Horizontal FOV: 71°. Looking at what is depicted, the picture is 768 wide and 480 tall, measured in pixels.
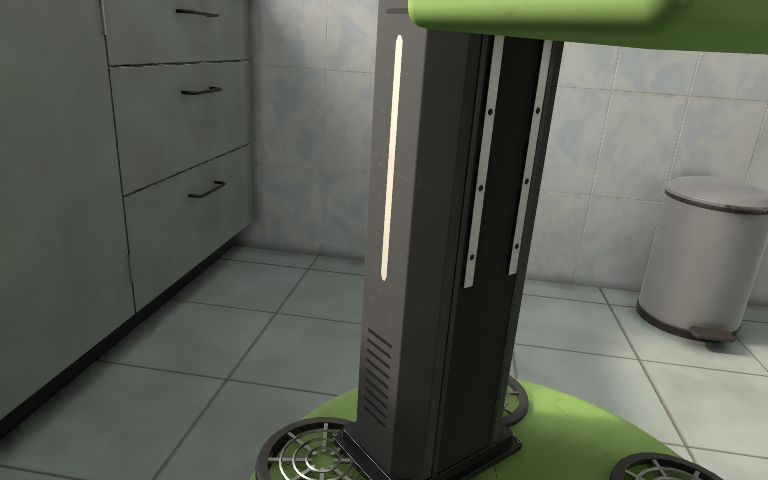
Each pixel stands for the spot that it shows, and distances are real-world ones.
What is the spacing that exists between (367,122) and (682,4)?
4.607 ft

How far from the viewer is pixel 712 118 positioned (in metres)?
1.427

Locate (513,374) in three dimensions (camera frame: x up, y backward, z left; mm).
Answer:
(-292, -1160, -281)

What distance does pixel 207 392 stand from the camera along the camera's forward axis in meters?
1.038

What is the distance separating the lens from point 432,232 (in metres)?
0.432

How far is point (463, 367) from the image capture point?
0.498 metres

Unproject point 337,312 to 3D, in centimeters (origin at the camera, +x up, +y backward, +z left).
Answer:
(-18.7, -137.7, 12.0)

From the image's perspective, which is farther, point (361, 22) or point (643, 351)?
point (361, 22)

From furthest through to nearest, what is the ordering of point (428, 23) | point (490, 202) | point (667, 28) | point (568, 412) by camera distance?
1. point (568, 412)
2. point (490, 202)
3. point (428, 23)
4. point (667, 28)

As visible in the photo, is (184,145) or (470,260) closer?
(470,260)

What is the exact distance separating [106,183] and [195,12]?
43.8 cm

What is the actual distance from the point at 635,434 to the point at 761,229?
88.6 centimetres

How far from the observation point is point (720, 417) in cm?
106.2

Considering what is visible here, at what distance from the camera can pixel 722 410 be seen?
108.4 centimetres

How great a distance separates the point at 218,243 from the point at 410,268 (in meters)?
1.142

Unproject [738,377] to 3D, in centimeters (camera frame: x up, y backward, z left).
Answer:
(-30.9, -120.3, -79.7)

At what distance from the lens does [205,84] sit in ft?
4.293

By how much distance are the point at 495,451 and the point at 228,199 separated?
1146 mm

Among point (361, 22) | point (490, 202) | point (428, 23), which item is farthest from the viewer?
point (361, 22)

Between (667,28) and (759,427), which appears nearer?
(667,28)

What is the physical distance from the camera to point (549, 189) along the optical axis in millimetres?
1553

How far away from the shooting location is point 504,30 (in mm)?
269

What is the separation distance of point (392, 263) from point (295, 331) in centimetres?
86.5
